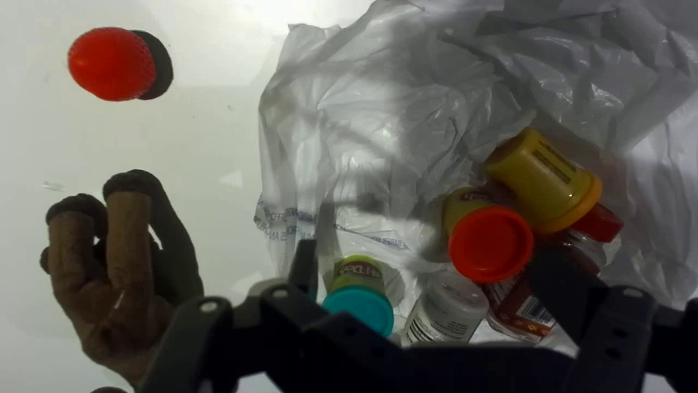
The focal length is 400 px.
Looking at this photo, what's the depth of the teal-lidded tub at <360, 306> (centimetres)?
27.0
So how far away from us is the red-brown bottle at <520, 311> in this picture (centimetres)?
27.7
Distance of the spot at <204, 74> from the lens (centimetres)?
26.5
How far is the spot at <360, 286> from the red-brown bottle at <520, 311> (centimetres)?
11.3
I want to know how far the yellow tub at <543, 179> is from the camera. [centimetres]
24.2
